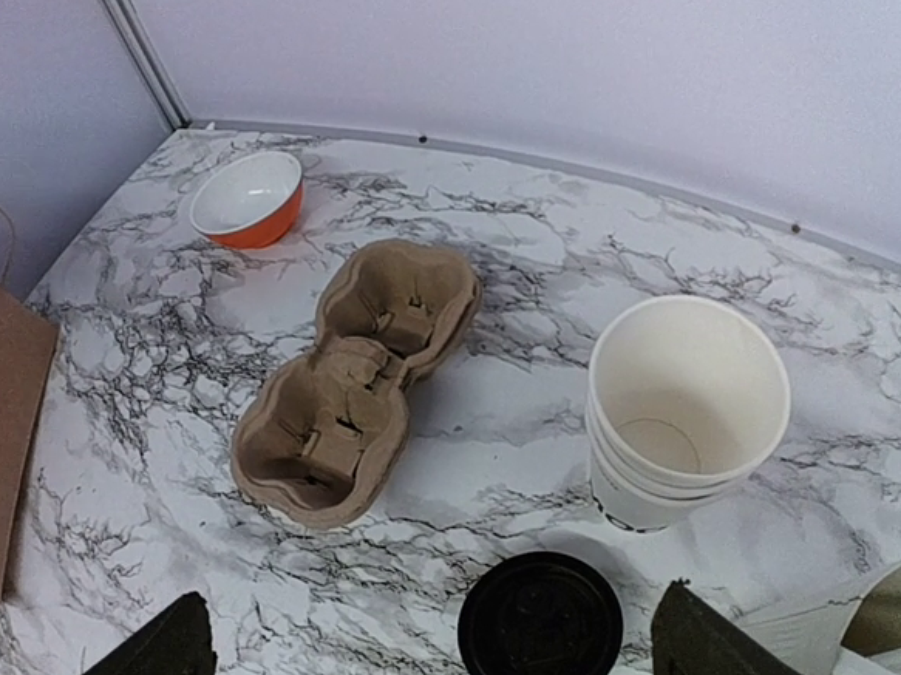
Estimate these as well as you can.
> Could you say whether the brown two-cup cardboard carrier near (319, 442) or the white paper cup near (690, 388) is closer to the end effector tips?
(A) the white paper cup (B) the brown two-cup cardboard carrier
(A) the white paper cup
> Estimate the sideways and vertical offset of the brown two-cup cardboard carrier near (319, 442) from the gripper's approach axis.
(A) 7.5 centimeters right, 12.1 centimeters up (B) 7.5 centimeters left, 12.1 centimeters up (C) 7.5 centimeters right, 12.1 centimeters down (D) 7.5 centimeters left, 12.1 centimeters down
(D) 7.5 centimeters left, 12.1 centimeters down
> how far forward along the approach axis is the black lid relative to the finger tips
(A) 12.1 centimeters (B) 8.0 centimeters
(A) 12.1 centimeters
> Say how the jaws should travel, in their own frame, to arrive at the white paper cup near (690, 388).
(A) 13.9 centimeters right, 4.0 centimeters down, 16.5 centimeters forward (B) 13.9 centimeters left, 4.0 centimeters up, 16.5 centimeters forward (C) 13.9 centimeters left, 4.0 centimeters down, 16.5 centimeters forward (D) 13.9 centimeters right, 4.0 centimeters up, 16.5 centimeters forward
(A) 13.9 centimeters right, 4.0 centimeters down, 16.5 centimeters forward
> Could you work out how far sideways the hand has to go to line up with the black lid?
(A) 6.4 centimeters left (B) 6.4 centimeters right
(B) 6.4 centimeters right
